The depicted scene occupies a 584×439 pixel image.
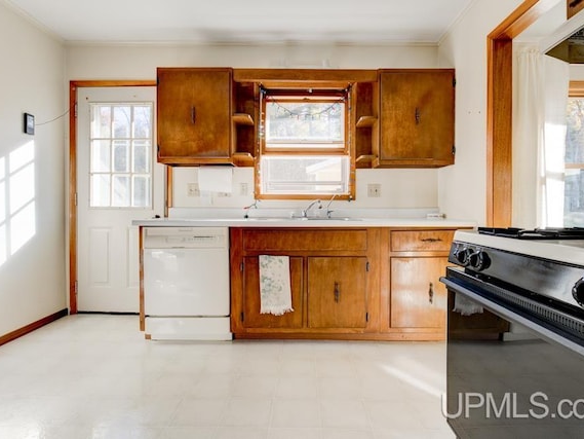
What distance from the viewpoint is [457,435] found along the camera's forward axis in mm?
1263

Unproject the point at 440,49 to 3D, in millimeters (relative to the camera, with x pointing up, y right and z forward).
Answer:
(1517, 1335, 3204)

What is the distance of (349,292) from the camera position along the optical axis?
2624mm

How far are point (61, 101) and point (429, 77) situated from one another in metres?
3.23

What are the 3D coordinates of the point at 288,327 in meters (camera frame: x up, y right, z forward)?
(-0.79, -0.02, 2.63)

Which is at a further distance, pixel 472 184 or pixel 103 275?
pixel 103 275

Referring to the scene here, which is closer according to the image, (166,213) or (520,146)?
(520,146)

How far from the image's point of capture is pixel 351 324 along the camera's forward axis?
262cm

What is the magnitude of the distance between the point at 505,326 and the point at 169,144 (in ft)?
8.66

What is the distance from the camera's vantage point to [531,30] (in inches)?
103

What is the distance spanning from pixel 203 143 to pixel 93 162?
1250 millimetres

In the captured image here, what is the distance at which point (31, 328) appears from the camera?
9.73 ft

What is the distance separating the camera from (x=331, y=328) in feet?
8.62

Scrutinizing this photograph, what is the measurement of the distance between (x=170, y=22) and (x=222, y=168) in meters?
1.24

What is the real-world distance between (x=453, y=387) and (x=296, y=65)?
2885mm

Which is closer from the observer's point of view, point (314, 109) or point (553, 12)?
point (553, 12)

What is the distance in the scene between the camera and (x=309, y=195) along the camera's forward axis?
3.27 m

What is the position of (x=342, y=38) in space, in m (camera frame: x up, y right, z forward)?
(1.60, 0.45, 3.18)

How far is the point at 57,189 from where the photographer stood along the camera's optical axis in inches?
130

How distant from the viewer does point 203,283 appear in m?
2.65

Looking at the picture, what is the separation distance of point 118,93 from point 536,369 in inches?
144
